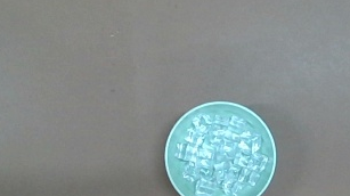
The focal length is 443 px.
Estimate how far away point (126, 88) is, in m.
0.577
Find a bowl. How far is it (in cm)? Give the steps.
Pixel: (219, 159)
Edge pixels: (164, 157), (276, 157)
Size in the image = 276 - 164 = 112 px
Real size: about 13.7 cm
Depth = focal length * real size / size in the image = 443 * 13.7 / 112 = 54.2 cm
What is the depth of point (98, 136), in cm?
58.5
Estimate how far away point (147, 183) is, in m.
0.591
